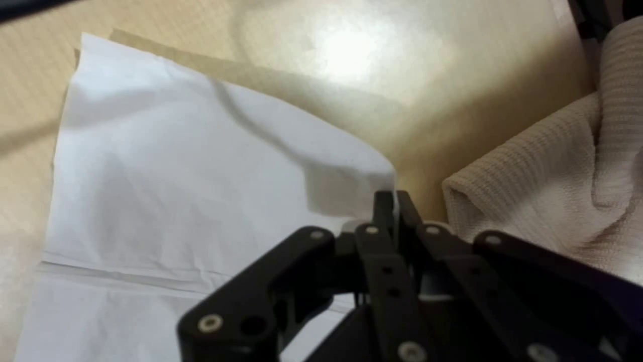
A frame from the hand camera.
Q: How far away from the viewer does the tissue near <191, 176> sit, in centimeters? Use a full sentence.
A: The camera is separated from the tissue near <191, 176> by 20.1 cm.
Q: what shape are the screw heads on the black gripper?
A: round
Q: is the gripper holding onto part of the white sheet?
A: yes, its tips are pinching the edge of the white sheet.
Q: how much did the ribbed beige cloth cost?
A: i can't tell its price from a photo.
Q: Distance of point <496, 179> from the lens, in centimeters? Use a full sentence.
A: From where the picture was taken, point <496, 179> is about 23.9 cm away.
